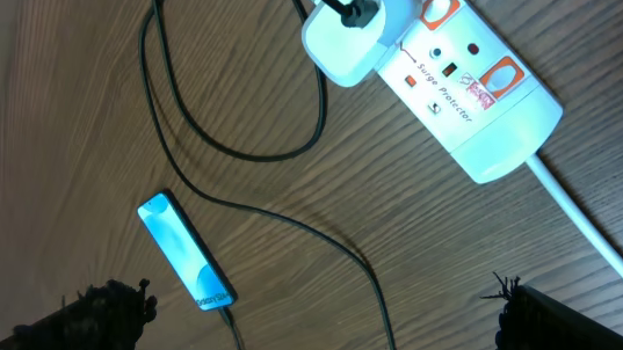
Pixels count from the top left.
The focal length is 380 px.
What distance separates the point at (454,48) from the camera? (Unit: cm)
21.3 cm
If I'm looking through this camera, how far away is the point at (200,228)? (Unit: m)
0.444 m
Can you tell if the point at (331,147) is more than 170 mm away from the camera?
yes
